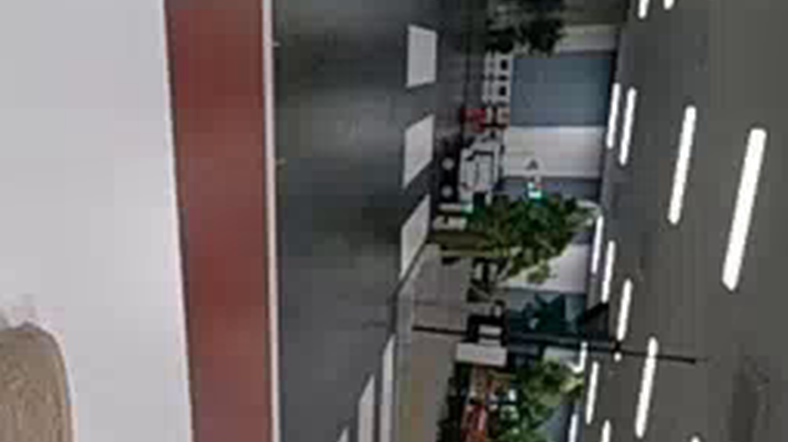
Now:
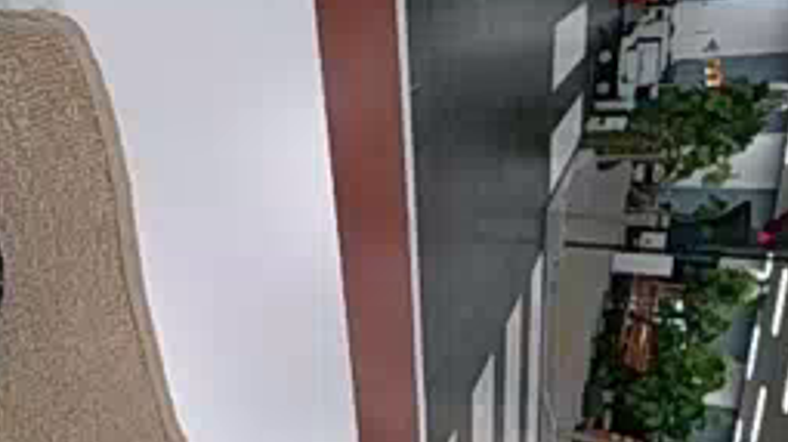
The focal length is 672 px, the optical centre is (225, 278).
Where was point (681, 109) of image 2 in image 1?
[510, 216]
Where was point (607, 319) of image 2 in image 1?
[450, 405]
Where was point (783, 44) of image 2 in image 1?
[587, 170]
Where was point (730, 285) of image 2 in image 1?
[553, 377]
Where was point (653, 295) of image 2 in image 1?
[490, 383]
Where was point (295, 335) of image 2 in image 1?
[127, 260]
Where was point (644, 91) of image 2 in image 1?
[480, 196]
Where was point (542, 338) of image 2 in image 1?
[392, 417]
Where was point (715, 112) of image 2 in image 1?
[536, 220]
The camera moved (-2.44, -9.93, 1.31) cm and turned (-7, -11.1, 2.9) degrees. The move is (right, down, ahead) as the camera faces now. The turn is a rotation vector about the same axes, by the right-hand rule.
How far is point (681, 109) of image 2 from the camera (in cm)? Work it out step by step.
In image 1: (510, 216)
Lens distortion: small
With the camera's turn undone = (510, 216) rotated by (7, 11.1, -2.9) degrees = (682, 100)
Shift in y = 100 - 109 = -9 px, too small to triangulate
Depth ~ 779.6 cm
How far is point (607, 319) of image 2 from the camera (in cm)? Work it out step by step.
In image 1: (450, 405)
Lens distortion: small
With the camera's turn undone = (450, 405) rotated by (7, 11.1, -2.9) degrees = (607, 313)
Shift in y = 313 - 319 = -6 px, too small to triangulate
Depth ~ 1120.4 cm
